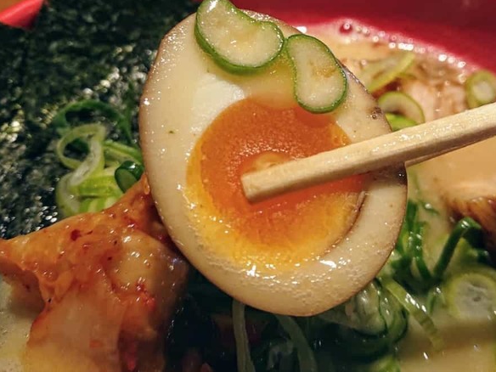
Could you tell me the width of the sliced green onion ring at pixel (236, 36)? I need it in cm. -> 1.0
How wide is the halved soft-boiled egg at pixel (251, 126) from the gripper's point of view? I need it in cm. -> 4.3
